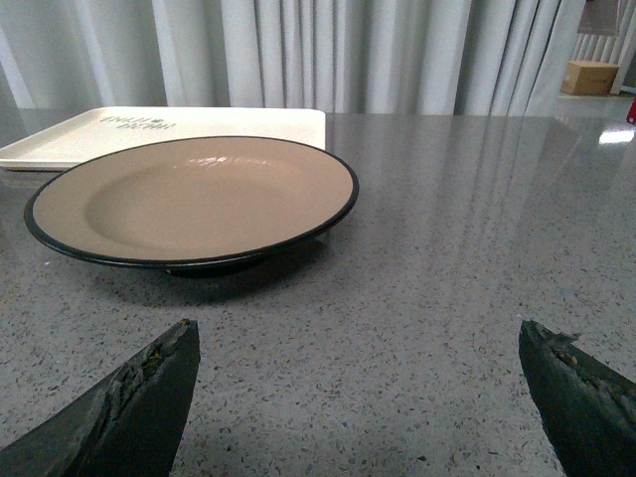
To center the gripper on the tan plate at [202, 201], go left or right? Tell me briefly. Should be left.
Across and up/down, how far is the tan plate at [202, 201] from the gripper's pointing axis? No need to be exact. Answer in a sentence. The gripper should go 104 millimeters to the left and 63 millimeters down.
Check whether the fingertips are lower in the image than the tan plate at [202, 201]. Yes.
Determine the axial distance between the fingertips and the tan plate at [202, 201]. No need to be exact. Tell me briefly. 221 millimeters.
